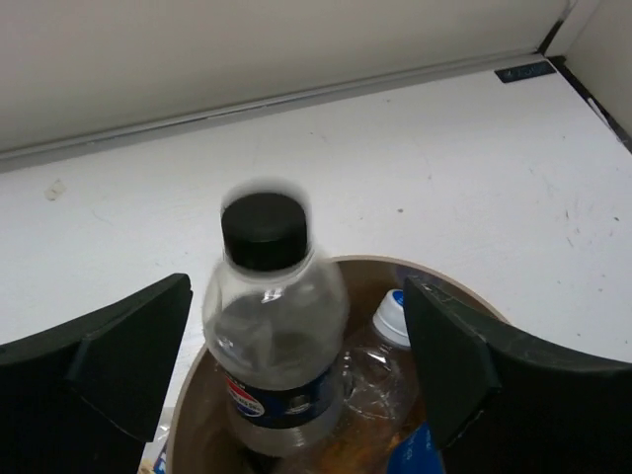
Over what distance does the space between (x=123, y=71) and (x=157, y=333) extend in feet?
1.671

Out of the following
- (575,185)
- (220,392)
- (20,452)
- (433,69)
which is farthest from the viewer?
(433,69)

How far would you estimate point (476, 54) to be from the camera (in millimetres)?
687

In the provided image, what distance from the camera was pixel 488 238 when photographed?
0.511 m

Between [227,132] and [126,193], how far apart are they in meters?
0.169

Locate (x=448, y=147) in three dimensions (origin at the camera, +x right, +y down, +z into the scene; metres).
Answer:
(0.212, -0.141, 0.583)

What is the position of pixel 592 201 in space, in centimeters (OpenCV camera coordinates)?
(40.5, -5.5, 54.6)

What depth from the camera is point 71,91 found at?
51.5 centimetres

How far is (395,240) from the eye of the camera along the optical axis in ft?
1.661

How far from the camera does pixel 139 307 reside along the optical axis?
0.356 feet

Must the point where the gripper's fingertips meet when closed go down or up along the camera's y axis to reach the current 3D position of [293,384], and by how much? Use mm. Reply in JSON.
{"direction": "down", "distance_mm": 50}

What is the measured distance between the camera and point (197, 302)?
460mm

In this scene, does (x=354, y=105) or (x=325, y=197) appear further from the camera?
(x=354, y=105)

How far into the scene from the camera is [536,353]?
7.4 centimetres

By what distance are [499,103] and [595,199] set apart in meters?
0.211

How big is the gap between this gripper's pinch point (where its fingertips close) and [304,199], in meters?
0.388

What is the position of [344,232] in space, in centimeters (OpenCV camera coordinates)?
(4.7, -1.1, 50.9)

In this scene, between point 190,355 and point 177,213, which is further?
point 177,213

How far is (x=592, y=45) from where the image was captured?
690 millimetres

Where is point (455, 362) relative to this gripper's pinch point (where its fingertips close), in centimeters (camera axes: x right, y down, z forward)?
(4.2, 1.4, -5.4)

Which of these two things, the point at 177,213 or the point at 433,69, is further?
the point at 433,69

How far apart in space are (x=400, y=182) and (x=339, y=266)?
35.4cm

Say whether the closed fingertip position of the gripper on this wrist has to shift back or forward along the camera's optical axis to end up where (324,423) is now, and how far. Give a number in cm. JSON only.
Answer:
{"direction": "forward", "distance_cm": 5.6}

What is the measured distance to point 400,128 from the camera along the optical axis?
0.597 m

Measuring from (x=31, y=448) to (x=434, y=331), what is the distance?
0.320 ft

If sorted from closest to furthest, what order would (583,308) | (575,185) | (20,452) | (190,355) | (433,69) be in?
(20,452), (190,355), (583,308), (575,185), (433,69)

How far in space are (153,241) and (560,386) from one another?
1.636 feet
